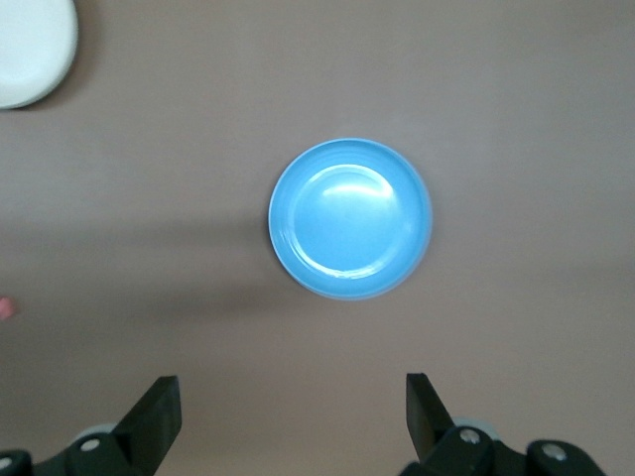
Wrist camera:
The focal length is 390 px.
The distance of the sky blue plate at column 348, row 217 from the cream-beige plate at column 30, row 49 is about 43.4 cm.
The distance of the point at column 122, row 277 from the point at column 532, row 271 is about 54.1 cm.
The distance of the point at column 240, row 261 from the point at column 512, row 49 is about 43.5 cm.
